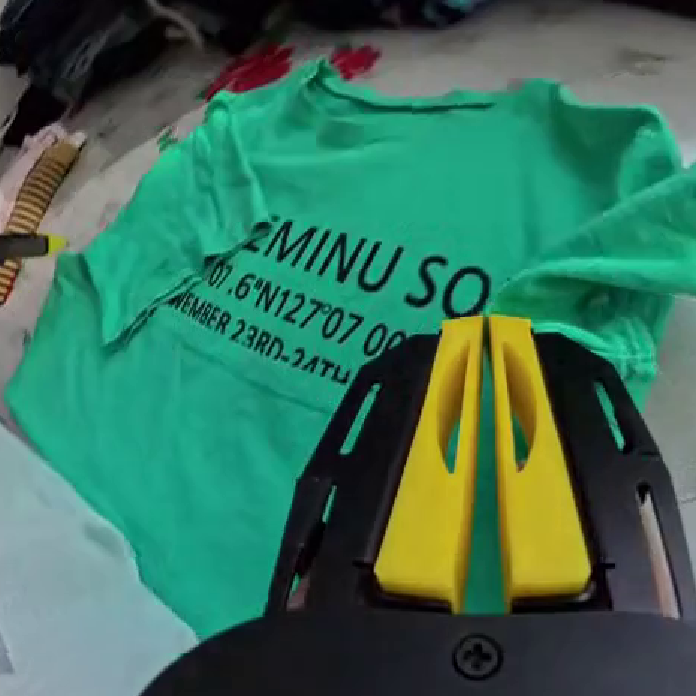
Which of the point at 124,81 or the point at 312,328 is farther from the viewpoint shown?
the point at 124,81

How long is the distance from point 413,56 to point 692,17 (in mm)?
325

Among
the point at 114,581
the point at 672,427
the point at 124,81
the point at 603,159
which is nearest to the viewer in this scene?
the point at 672,427

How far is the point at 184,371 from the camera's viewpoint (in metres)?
0.347

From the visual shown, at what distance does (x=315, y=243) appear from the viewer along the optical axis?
0.334 metres

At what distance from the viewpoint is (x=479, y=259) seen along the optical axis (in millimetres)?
267

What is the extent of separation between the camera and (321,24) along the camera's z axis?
46.8cm

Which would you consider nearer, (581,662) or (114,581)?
(581,662)

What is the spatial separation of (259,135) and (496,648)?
473 millimetres

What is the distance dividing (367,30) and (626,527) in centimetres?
57.5

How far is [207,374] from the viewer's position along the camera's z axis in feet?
1.096

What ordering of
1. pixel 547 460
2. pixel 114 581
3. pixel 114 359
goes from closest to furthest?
pixel 547 460 < pixel 114 581 < pixel 114 359

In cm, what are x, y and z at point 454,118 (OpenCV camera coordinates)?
(8.4, -19.9, 32.4)

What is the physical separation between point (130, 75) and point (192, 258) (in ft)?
2.139

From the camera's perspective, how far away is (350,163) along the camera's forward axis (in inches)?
13.72

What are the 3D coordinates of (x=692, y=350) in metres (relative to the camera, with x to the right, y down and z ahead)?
(0.205, 0.004, 0.196)

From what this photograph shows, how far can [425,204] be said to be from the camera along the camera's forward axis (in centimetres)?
30.2

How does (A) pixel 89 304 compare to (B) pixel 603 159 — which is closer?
(B) pixel 603 159

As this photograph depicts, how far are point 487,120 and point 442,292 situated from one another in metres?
0.165

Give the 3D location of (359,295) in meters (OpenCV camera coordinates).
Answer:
(0.008, -0.037, 0.299)

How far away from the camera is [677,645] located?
35 millimetres

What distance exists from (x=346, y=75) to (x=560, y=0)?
0.880 ft

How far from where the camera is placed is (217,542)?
0.284m
